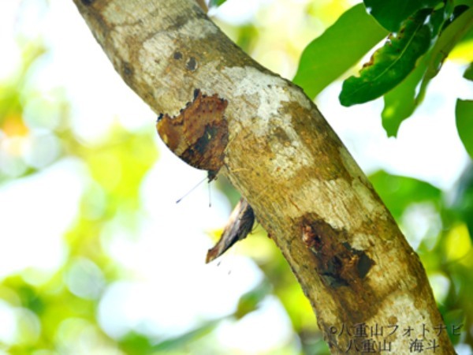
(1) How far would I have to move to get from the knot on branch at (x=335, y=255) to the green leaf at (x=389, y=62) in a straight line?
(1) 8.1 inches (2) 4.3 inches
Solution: (2) 4.3 inches
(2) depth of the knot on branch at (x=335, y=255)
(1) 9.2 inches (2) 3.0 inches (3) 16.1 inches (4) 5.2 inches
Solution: (3) 16.1 inches
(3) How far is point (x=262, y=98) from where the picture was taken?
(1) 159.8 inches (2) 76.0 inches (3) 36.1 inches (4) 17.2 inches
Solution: (4) 17.2 inches
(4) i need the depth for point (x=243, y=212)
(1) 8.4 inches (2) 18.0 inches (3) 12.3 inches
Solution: (2) 18.0 inches
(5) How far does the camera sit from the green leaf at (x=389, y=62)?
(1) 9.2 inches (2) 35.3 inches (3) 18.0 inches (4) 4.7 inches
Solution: (3) 18.0 inches
